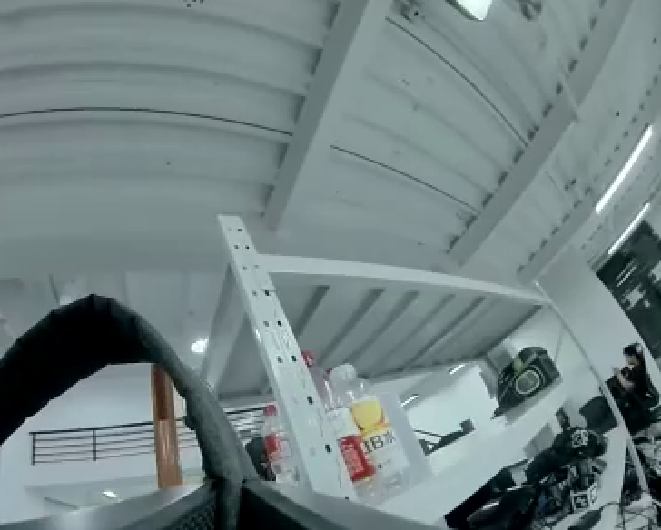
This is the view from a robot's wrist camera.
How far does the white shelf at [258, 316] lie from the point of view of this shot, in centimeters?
around 37.3 cm
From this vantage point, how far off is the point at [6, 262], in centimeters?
around 69.9 cm
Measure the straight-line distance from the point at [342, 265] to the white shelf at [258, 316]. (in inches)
around 10.3 in
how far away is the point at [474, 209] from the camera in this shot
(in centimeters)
around 256.7 cm
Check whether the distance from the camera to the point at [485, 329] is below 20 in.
no
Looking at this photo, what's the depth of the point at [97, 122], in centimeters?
around 88.2 cm
